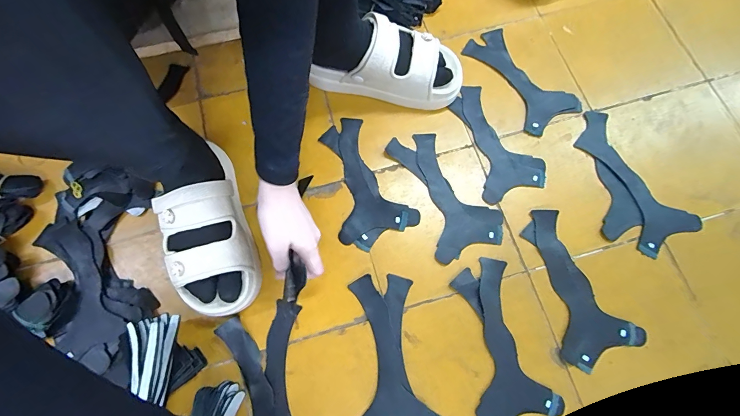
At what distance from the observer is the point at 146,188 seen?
0.52 metres

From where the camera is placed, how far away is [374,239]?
1.627 feet

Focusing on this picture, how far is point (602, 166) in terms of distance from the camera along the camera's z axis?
1.682 ft

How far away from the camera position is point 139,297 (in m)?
0.47

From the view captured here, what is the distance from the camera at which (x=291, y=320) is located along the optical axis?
46.2 cm

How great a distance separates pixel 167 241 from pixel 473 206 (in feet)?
1.36

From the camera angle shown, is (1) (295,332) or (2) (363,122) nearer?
(1) (295,332)

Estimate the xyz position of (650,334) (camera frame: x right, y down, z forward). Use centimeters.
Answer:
(36.1, 16.2, 44.4)

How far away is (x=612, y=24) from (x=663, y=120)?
19.6cm

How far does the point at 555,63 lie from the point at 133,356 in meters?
0.74

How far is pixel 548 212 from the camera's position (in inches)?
19.25

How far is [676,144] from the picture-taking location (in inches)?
20.32

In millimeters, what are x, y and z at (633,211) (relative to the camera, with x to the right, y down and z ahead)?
(375, 5, 492)

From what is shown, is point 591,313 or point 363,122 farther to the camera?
point 363,122

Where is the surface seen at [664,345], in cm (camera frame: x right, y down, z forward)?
(37.6, 17.5, 44.1)

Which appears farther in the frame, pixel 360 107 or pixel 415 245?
pixel 360 107

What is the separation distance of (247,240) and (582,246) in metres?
0.47

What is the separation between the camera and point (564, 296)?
0.46 m

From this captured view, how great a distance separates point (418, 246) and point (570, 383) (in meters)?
0.25

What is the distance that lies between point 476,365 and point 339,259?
225 mm

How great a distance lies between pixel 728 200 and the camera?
0.49m
